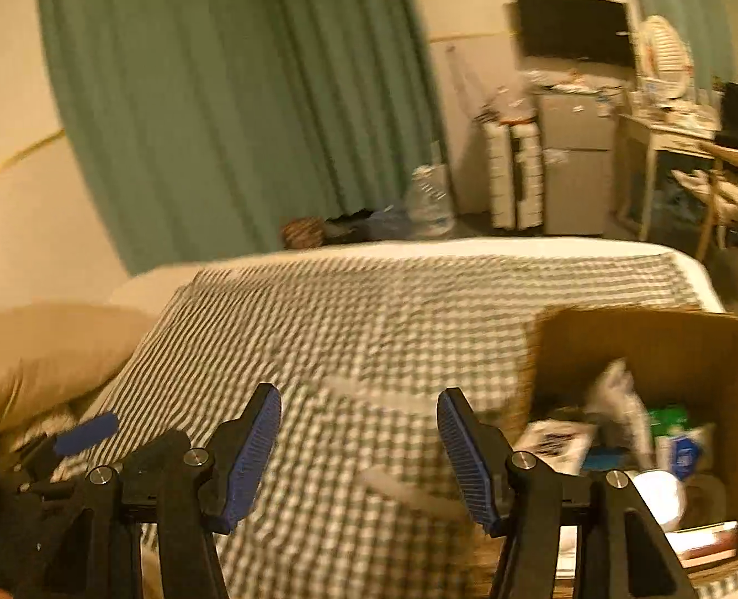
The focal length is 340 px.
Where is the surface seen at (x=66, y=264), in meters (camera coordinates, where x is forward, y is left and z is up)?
(0.683, 0.860, 0.105)

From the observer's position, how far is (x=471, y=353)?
44.3 centimetres

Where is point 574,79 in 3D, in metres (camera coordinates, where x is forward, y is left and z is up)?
(1.400, -1.206, 1.279)

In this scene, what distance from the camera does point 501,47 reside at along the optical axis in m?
1.466

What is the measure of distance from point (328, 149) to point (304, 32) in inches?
34.38

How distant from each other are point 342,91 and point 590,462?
2.289 meters

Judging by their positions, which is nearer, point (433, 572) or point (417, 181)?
point (433, 572)

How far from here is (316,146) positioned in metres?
2.167

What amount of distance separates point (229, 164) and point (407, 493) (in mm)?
1565

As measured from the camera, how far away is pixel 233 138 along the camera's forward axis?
1438 millimetres

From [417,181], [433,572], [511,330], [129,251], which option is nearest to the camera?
[433,572]

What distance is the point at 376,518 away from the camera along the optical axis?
0.982ft

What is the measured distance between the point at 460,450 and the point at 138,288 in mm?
1037

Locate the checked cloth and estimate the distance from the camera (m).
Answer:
(359, 320), 0.542 m

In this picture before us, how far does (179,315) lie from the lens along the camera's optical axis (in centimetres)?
68.7

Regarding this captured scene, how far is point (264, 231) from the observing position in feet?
5.574

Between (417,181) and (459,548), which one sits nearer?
(459,548)

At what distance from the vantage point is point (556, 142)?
4.571ft

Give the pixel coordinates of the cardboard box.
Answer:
(690, 345)

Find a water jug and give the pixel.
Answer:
[431,199]
